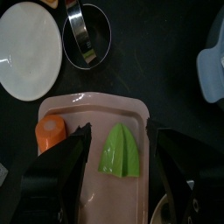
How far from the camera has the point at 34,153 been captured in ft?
0.742

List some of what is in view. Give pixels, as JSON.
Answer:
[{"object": "metal ring", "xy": [86, 36]}, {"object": "pink tray", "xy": [94, 108]}]
